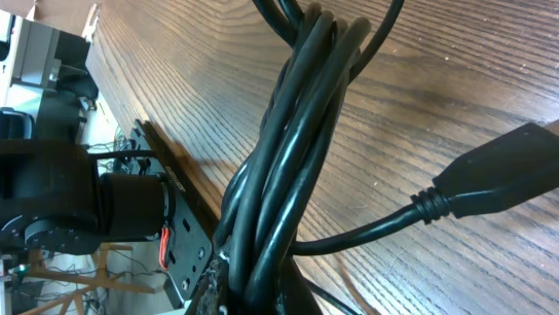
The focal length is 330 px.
The distance between the lens and the point at (500, 314) is 16 centimetres.
Measured from the camera, the farther of the point at (292, 144) and the point at (49, 95) is the point at (49, 95).
The depth gap between the point at (542, 14) and the farther point at (369, 309) is 5 centimetres.
Looking at the point at (311, 62) and the point at (321, 215), the one further back is the point at (321, 215).
